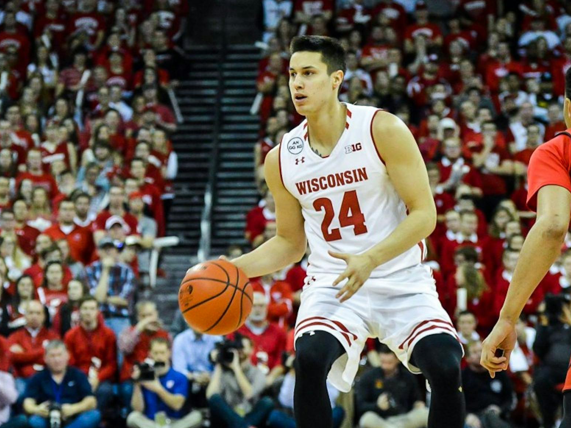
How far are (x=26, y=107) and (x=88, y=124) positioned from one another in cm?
102

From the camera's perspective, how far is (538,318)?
33.9ft

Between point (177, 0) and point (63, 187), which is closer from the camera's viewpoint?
point (63, 187)

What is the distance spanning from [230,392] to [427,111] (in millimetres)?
5370

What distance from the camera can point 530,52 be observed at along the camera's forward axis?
15.3 metres

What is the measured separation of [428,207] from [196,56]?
42.5ft

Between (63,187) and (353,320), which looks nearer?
(353,320)

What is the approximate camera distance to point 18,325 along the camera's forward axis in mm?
11203

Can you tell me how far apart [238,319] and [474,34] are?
11.5 m

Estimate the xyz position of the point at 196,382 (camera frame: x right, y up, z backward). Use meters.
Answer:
(-0.91, -1.73, -10.62)

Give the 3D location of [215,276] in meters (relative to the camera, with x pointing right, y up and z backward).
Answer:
(-0.37, -0.33, -5.42)

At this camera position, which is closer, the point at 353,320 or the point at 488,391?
the point at 353,320

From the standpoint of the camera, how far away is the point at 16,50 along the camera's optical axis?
17.0 meters

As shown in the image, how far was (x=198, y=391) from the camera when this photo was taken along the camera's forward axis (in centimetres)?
1064

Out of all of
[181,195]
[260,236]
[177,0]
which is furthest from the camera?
[177,0]

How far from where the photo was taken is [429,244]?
11.5 m

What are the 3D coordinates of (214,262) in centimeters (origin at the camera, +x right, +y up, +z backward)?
(-38, -26, -557)

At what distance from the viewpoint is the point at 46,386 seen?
10.5 metres

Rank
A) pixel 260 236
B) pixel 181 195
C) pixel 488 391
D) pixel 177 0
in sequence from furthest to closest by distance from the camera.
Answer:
pixel 177 0 → pixel 181 195 → pixel 260 236 → pixel 488 391

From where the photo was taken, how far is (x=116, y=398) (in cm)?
1075

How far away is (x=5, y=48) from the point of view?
17.0 m

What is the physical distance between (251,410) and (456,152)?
14.1 feet

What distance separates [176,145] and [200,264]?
10.7 m
